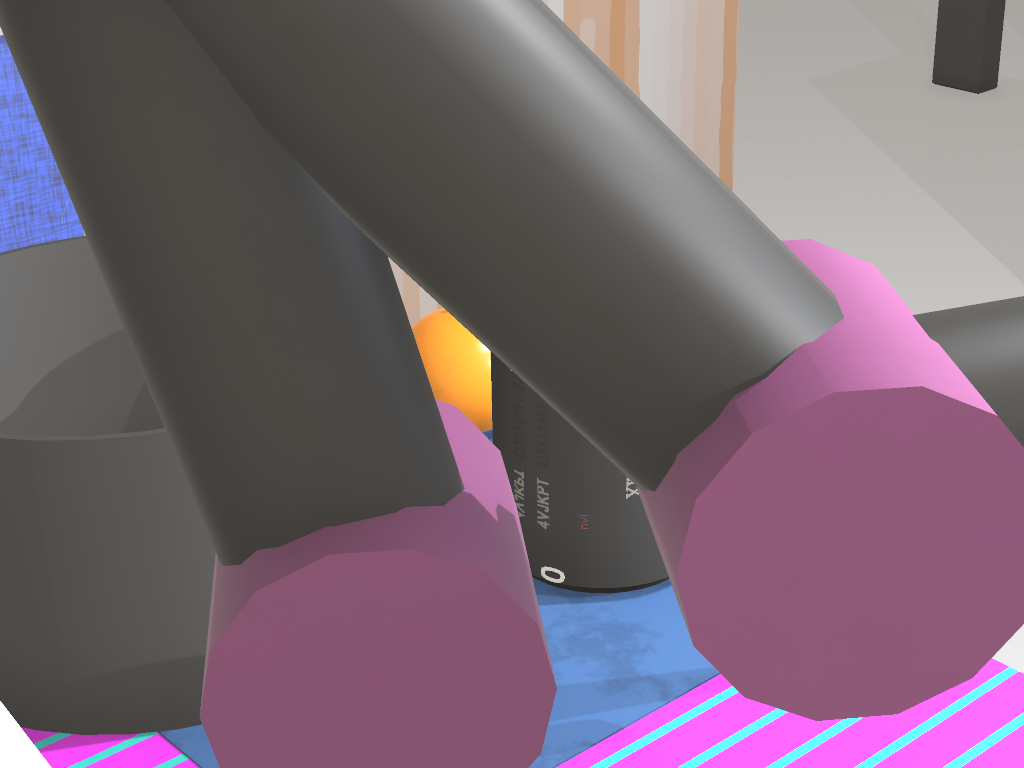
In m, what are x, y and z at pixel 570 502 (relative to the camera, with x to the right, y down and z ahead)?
(0.022, 0.045, 0.670)

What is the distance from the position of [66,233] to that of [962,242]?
1982 mm

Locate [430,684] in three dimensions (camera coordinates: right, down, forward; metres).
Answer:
(-0.019, 0.071, 0.416)

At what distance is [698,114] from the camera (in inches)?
80.57

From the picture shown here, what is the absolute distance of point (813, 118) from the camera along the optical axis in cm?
349.4

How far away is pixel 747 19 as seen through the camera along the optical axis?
4274 mm

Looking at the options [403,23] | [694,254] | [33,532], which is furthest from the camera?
[33,532]

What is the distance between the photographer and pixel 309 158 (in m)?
0.375

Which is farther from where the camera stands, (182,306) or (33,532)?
(33,532)

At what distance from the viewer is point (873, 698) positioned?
1.310 ft

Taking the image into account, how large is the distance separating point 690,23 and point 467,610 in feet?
5.448

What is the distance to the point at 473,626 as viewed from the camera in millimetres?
411

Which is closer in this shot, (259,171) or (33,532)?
(259,171)

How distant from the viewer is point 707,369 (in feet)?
1.255

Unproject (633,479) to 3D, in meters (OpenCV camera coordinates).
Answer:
(0.029, 0.022, 0.416)

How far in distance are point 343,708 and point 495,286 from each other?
0.110 meters

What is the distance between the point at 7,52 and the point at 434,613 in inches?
30.21

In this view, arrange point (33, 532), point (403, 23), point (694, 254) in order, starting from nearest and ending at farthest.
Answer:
point (403, 23), point (694, 254), point (33, 532)

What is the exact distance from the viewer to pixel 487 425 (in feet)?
2.636

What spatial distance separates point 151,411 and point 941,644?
1.493ft

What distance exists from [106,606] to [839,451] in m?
0.303

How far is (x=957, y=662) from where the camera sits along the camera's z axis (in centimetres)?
39.8

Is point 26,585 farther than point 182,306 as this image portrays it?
Yes
